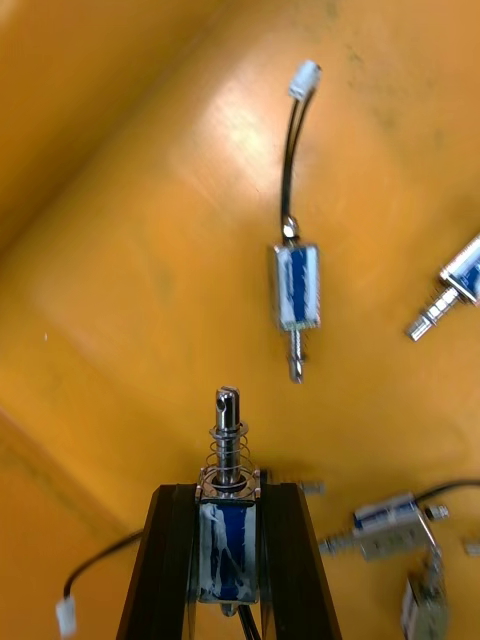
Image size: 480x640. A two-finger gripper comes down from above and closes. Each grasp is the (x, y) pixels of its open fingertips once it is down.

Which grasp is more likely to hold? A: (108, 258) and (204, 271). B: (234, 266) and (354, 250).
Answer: B

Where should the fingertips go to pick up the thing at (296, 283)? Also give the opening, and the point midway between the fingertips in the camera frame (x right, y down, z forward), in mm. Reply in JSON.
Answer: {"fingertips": [[244, 299], [344, 299]], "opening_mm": 38, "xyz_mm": [24, -4, 151]}

